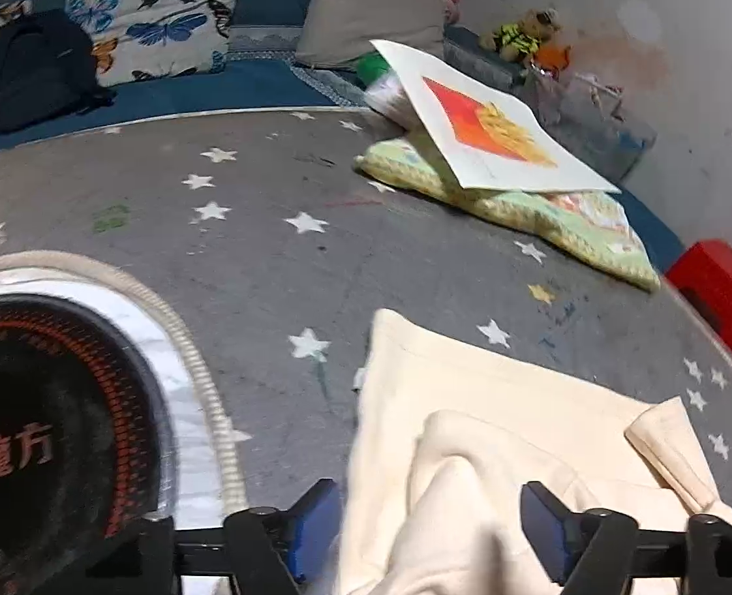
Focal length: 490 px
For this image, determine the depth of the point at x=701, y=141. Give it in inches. 48.5 in.
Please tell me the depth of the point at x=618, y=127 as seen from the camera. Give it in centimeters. 130.5 cm.
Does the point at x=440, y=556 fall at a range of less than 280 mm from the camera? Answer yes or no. Yes.
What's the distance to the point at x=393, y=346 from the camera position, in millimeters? 267 mm.
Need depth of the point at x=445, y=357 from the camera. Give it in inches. 10.5 in.
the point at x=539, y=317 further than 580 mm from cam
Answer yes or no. No.
